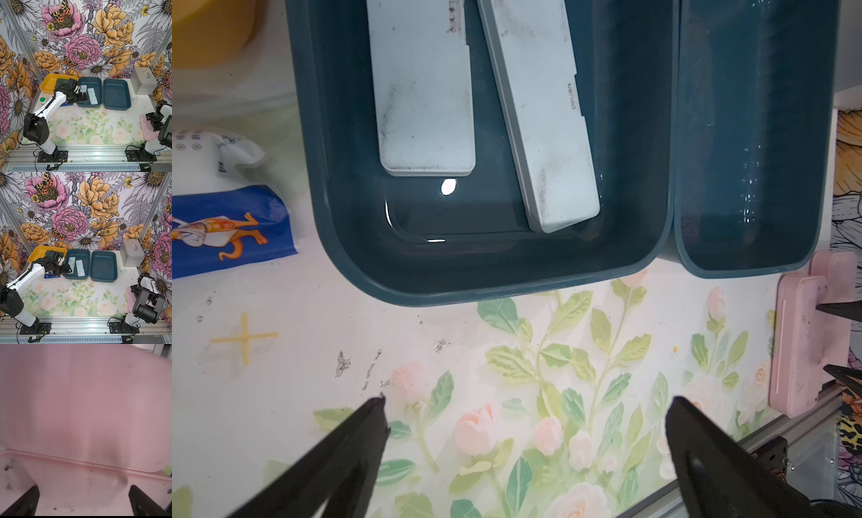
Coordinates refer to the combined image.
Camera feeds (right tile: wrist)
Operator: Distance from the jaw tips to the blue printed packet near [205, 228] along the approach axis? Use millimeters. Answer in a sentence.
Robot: The blue printed packet near [205, 228] lies ahead of the gripper tips, along the gripper axis, by 89 millimeters.
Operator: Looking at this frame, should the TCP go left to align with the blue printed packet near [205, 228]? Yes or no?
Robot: yes
